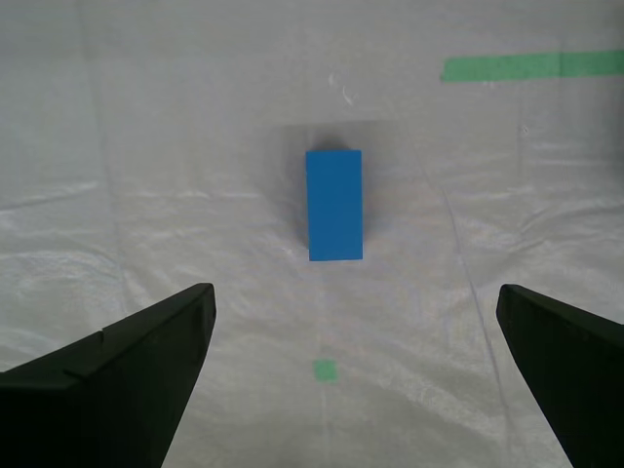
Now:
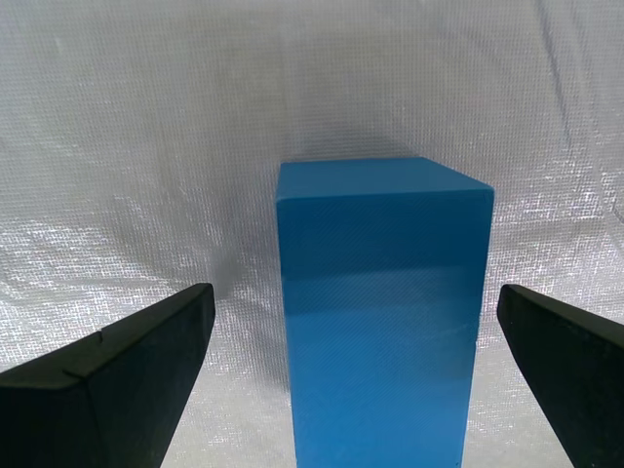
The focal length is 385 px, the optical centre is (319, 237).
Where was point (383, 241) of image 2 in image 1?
[333, 164]
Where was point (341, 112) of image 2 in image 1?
[325, 137]
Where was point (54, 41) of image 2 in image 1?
[241, 116]
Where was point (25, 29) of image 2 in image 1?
[234, 113]
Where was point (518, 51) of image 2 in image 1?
[380, 118]
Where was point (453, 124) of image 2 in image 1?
[362, 141]
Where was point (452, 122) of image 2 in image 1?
[362, 140]
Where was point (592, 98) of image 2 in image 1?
[408, 133]
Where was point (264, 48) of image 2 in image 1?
[302, 118]
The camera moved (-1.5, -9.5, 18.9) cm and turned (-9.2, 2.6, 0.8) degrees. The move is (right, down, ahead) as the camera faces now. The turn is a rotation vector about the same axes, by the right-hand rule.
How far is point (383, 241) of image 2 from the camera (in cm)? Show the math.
Same point in image 1: (333, 164)
Lens distortion: small
With the camera's turn undone = (333, 164) rotated by (9.2, -2.6, -0.8) degrees = (314, 97)
Disparity in y = 97 − 241 = -144 px
Pixels from centre = 97 − 237 = -140 px
Depth = (focal length × move down − pixels from centre × move ahead) / disparity = (385 × (-9.5) − (-140) × 18.9) / (-144) = (-3657.5 − (-2646)) / (-144) = -1011.5 / (-144) = 7.0 cm
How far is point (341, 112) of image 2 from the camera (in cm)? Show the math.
Same point in image 1: (325, 137)
Lens distortion: small
With the camera's turn undone = (325, 137) rotated by (9.2, -2.6, -0.8) degrees = (305, 67)
Disparity in y = 67 − 112 = -45 px
Pixels from centre = 67 − 237 = -170 px
Depth = (focal length × move down − pixels from centre × move ahead) / disparity = (385 × (-9.5) − (-170) × 18.9) / (-45) = (-3657.5 − (-3213)) / (-45) = -444.5 / (-45) = 9.9 cm
